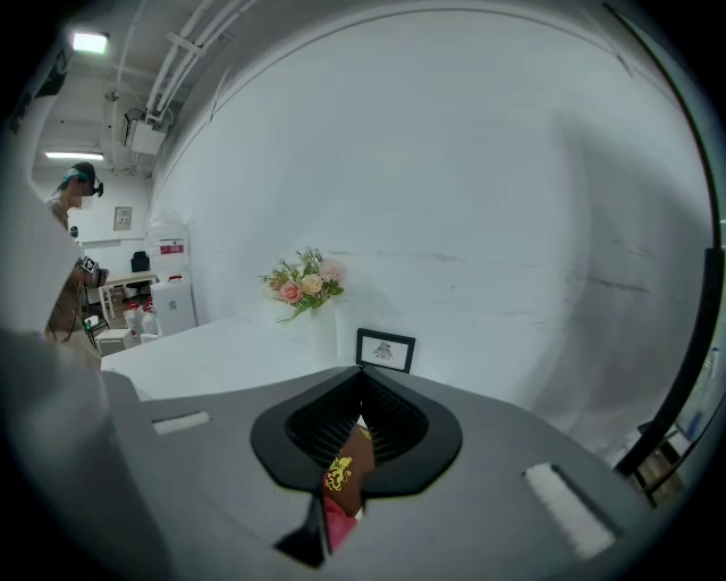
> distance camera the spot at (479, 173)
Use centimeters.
That's 29.6 cm.
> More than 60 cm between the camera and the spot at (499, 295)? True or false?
false
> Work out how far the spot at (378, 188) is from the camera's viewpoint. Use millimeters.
383 mm from the camera.
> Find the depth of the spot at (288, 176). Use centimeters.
Maybe 47.6 cm.
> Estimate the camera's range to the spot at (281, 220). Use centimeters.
50.7 cm or so.
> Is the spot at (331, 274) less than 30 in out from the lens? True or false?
true
